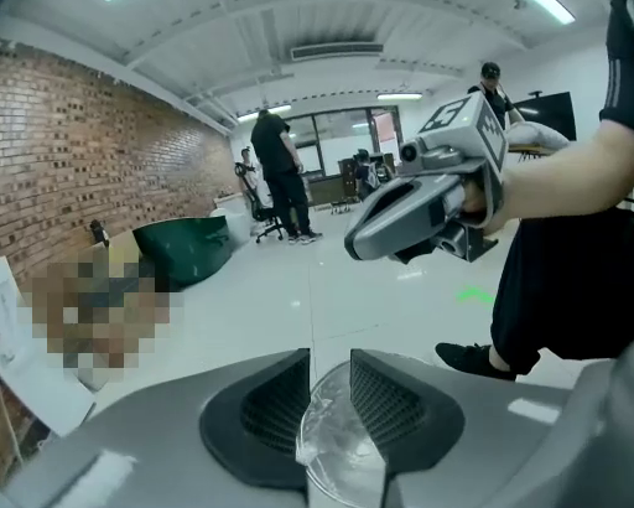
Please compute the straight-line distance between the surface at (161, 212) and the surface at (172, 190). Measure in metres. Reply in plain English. About 0.41 meters apart.
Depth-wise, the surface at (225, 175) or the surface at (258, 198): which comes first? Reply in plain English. It looks like the surface at (258, 198) is nearer.
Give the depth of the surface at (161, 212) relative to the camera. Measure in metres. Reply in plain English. Depth: 1.83 meters.
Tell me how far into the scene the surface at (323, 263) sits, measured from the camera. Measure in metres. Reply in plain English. Approximately 1.44 meters.
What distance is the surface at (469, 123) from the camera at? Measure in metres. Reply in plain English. Close to 0.10 meters.
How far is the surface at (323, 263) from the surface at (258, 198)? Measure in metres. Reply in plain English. Straight line: 1.45 meters.
